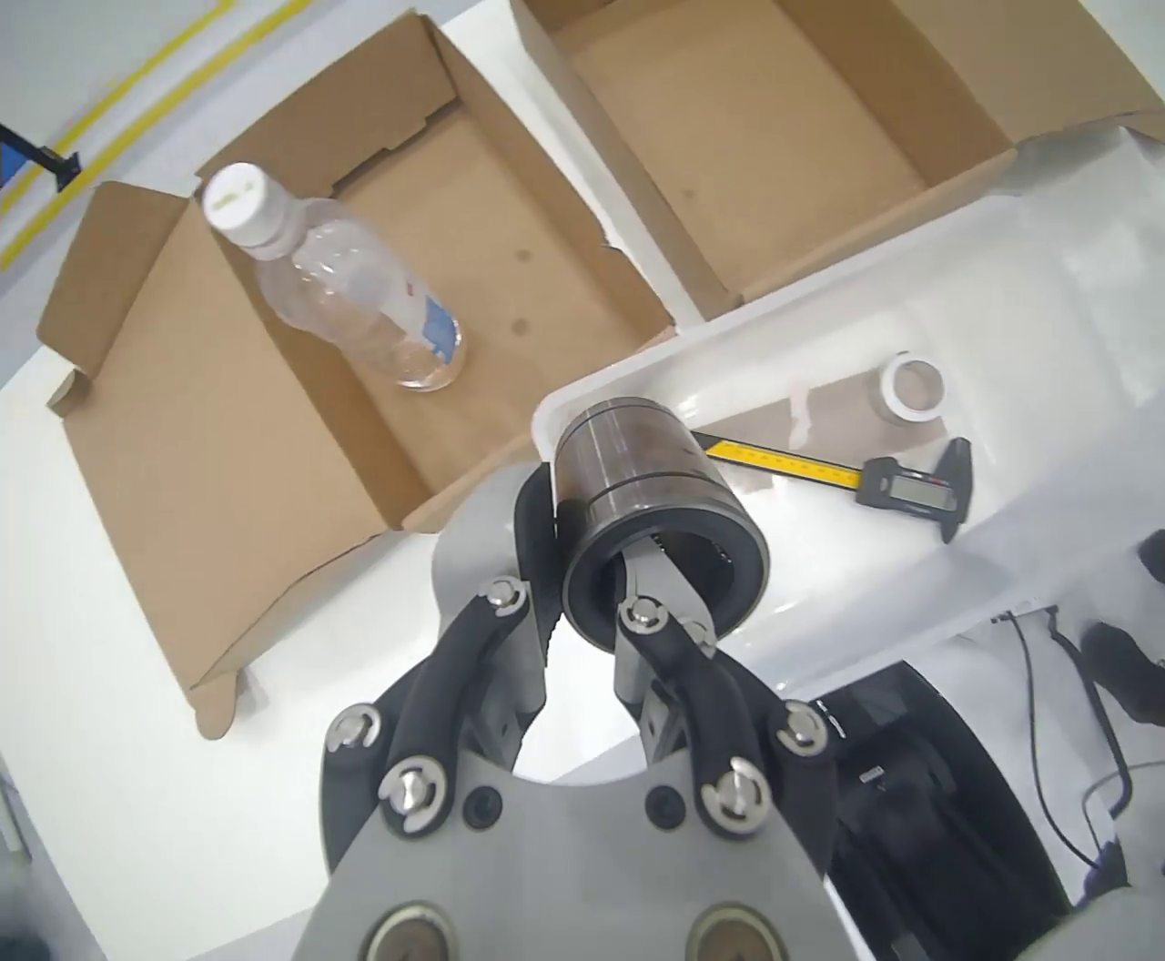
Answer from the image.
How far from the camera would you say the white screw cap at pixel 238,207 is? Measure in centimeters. The white screw cap at pixel 238,207 sits about 16.2 cm away.
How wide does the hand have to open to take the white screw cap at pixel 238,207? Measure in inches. The white screw cap at pixel 238,207: about 1.3 in.
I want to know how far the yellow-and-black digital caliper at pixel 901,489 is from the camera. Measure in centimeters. Estimated at 28.5 cm.
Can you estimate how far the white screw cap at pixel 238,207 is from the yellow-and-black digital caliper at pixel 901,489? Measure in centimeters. ~38.9 cm
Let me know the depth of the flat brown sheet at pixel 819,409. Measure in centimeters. About 30.9 cm.
